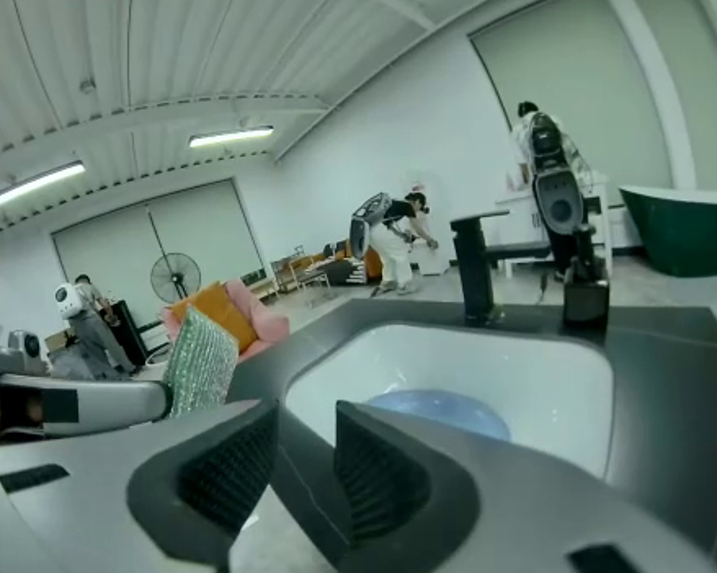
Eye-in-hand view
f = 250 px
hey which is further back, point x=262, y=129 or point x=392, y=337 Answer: point x=262, y=129
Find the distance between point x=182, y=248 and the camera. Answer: approximately 3.41 m
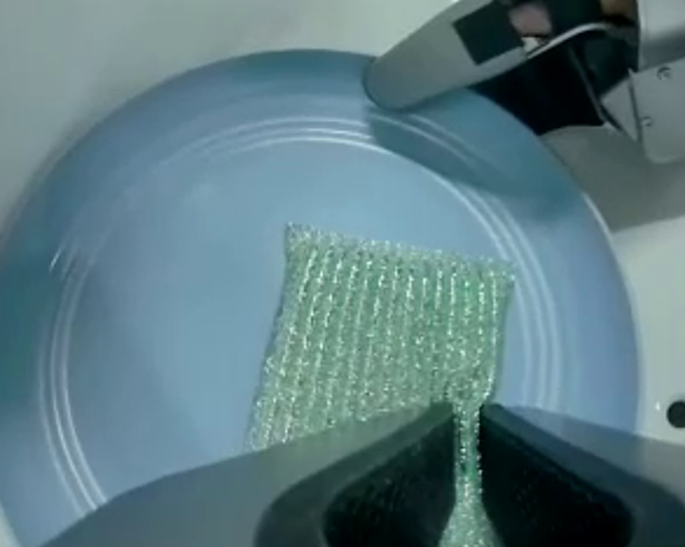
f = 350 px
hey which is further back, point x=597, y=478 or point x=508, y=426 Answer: point x=508, y=426
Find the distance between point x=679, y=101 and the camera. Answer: approximately 0.08 m
